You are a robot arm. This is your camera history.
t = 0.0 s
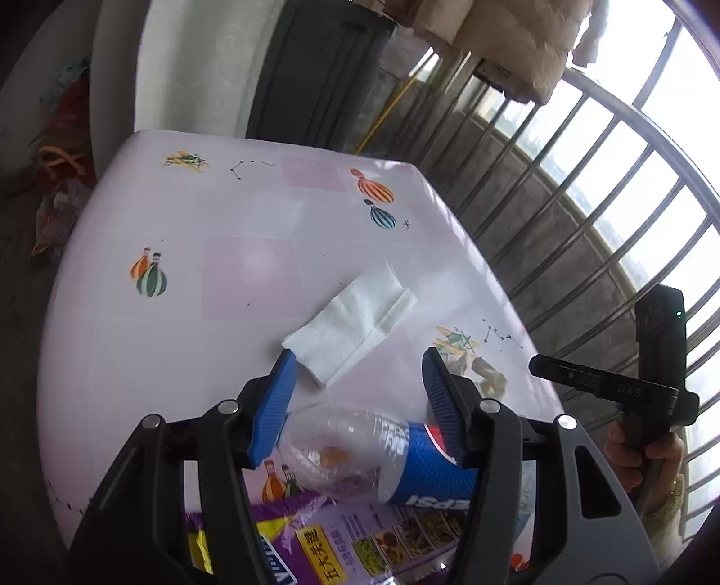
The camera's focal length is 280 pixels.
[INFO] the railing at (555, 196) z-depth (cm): 75.9
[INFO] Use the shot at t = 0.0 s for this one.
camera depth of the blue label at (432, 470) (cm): 12.6
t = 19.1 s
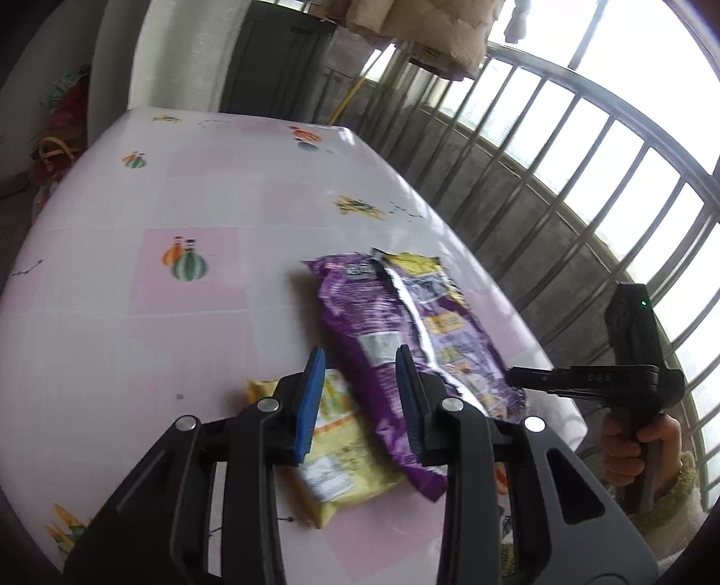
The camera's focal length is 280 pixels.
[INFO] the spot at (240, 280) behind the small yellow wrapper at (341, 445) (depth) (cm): 6.7
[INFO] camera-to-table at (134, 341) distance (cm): 12.5
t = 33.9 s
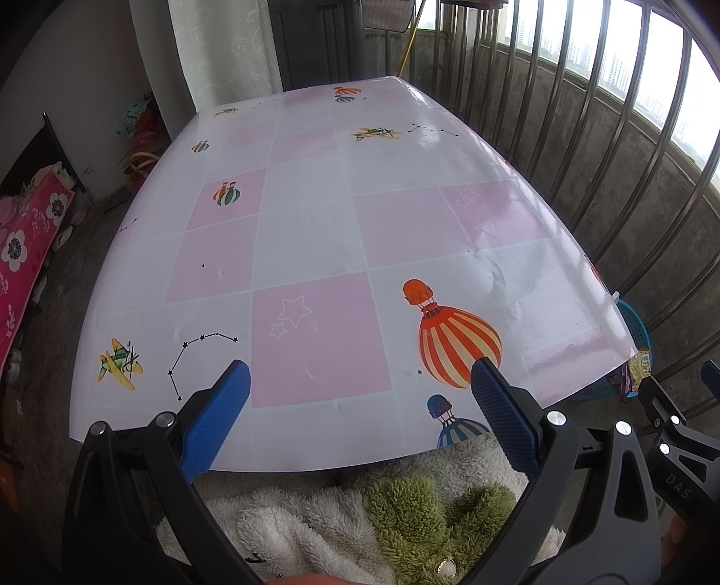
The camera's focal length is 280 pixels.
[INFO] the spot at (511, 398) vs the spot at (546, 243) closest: spot at (511, 398)
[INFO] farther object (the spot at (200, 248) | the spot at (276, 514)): spot at (200, 248)
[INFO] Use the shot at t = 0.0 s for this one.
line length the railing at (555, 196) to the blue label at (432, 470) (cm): 100.3
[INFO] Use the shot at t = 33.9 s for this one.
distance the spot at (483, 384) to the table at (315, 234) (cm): 19.3
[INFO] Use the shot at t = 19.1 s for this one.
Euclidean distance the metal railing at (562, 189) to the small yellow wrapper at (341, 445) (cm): 94.6
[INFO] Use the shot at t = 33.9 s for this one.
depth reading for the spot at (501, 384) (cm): 8.4
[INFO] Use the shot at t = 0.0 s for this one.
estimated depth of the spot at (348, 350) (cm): 23.2
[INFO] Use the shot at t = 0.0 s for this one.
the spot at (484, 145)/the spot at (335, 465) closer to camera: spot at (335, 465)
